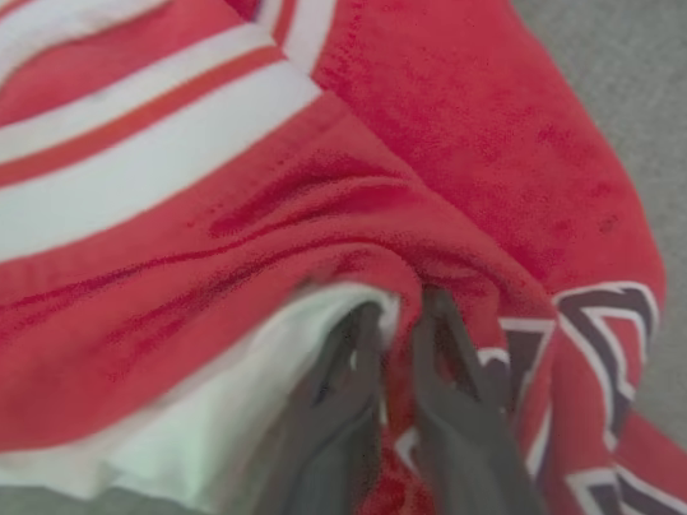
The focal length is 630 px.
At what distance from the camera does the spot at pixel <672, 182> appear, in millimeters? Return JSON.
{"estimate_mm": 142}

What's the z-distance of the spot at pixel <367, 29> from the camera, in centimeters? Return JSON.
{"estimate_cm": 13.3}

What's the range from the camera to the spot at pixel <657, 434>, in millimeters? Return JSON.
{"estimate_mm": 127}

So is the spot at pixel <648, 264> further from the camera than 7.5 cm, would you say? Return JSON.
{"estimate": true}

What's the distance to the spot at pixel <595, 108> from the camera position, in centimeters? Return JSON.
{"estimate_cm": 14.5}

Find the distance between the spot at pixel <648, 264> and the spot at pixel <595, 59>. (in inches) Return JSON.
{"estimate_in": 2.2}

